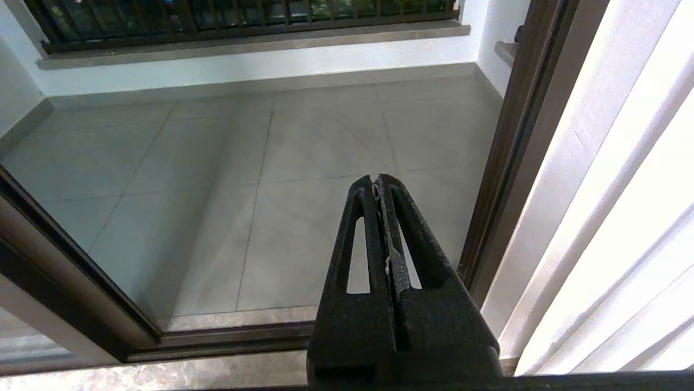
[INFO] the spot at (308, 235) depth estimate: 52.9 inches
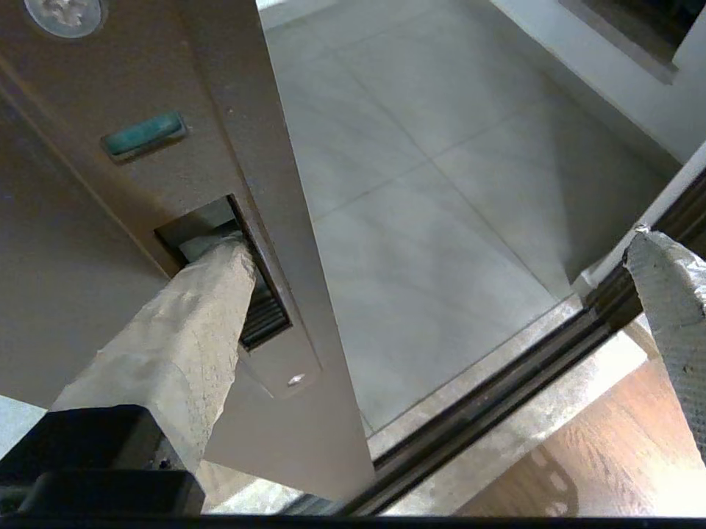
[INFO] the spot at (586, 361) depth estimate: 46.9 inches
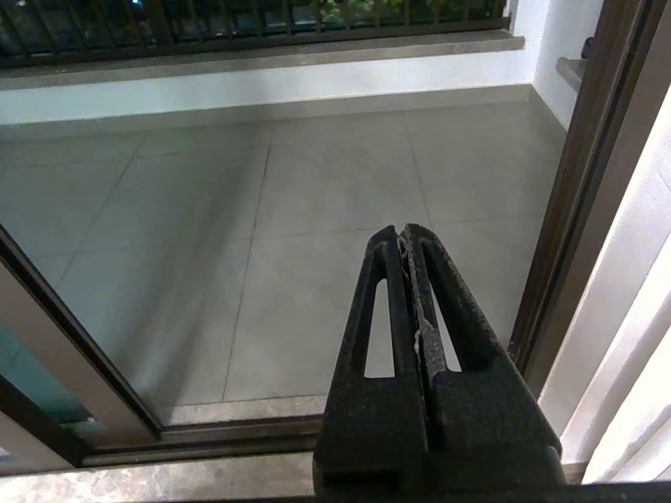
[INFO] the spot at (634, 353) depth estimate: 21.8 inches
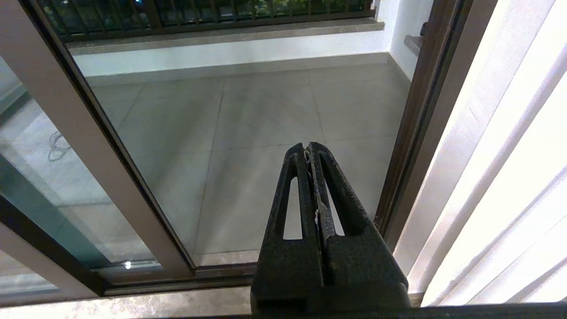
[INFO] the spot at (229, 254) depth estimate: 44.3 inches
